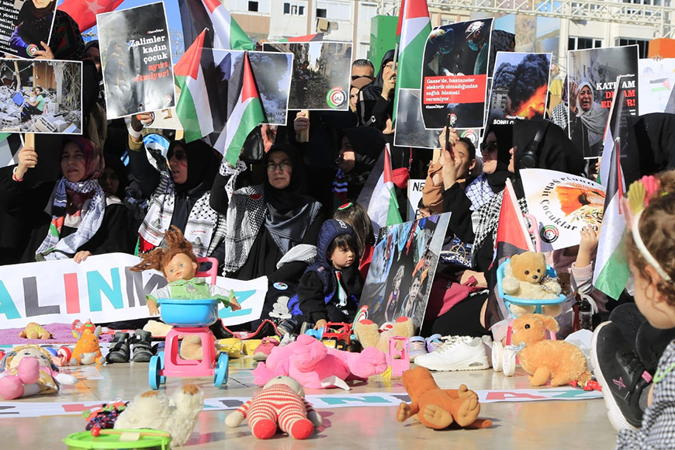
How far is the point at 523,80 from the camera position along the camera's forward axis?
10.2 m

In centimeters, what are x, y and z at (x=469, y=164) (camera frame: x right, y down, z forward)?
(106, -49, 874)

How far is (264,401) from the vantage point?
4.80 metres

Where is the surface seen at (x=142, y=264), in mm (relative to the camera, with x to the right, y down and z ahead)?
(-1358, 273, 7737)

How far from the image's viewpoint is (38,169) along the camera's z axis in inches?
364

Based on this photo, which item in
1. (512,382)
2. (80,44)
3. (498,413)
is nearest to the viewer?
(498,413)

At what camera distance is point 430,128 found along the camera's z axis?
9.07m

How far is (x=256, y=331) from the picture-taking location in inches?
329

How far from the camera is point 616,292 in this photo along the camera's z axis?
578 cm

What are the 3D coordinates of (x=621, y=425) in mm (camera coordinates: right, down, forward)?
(1196, 846, 4578)

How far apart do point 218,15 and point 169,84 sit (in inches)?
52.0

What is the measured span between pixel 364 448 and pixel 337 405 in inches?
43.4

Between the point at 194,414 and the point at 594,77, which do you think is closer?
the point at 194,414

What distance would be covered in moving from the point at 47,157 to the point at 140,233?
997 mm

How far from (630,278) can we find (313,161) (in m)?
4.51

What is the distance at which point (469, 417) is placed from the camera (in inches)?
191

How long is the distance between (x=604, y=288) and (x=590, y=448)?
5.04ft

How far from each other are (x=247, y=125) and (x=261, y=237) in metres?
0.94

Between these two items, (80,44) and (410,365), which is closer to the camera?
(410,365)

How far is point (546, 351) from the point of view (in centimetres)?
635

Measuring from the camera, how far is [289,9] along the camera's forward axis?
6748 cm

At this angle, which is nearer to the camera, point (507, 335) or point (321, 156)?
point (507, 335)

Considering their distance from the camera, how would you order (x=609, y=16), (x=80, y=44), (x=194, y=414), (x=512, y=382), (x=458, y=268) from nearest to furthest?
(x=194, y=414) → (x=512, y=382) → (x=458, y=268) → (x=80, y=44) → (x=609, y=16)
